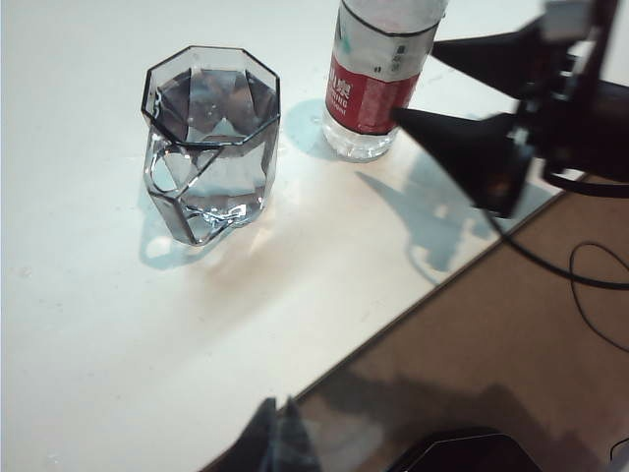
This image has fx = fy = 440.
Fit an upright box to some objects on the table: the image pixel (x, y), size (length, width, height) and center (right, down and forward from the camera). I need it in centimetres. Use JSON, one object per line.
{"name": "clear glass mug", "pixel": [211, 114], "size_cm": [10.0, 7.6, 10.0], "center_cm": [-6.2, -5.0, 30.1]}

